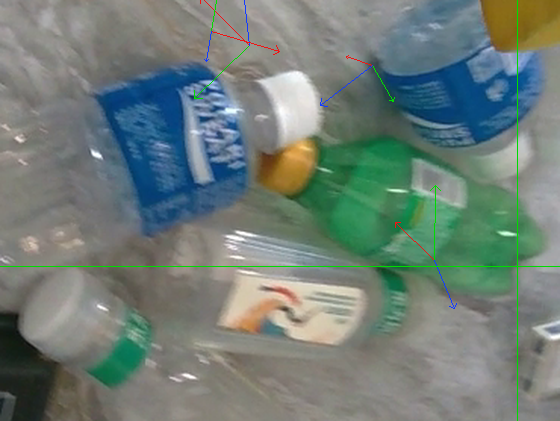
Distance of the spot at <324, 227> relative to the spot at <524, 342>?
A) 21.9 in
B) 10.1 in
B
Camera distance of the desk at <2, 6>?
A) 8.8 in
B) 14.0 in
A
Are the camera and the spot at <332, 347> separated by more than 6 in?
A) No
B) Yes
B
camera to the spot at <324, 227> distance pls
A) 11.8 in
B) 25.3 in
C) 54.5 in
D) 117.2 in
A
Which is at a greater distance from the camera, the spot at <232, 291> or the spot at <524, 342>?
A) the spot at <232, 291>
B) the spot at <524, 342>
B
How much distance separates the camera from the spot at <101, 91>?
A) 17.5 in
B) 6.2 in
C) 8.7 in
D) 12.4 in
C
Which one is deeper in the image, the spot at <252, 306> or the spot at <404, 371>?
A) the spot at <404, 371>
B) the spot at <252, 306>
A
